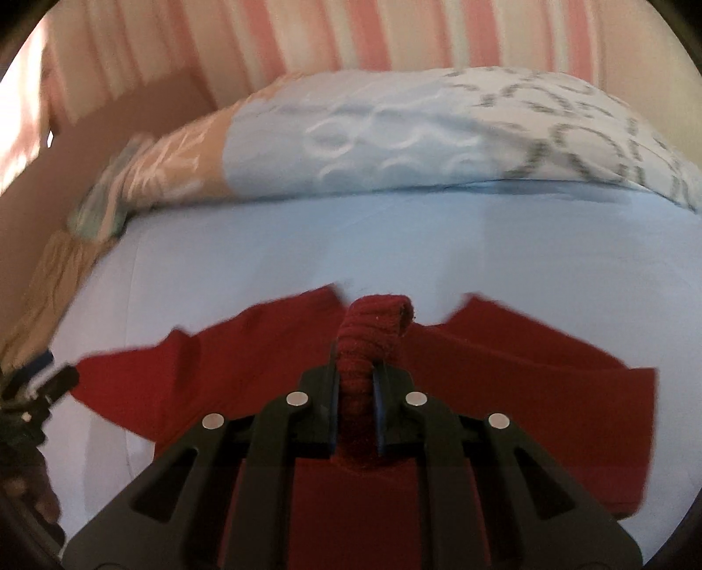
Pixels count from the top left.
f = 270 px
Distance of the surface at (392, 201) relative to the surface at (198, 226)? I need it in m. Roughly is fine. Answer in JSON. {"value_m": 0.40}
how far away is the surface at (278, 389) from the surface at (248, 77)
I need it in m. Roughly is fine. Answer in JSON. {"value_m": 1.60}
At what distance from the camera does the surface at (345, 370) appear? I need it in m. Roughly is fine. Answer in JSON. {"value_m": 0.10}
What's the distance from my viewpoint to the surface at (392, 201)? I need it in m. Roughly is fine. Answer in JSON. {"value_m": 0.40}
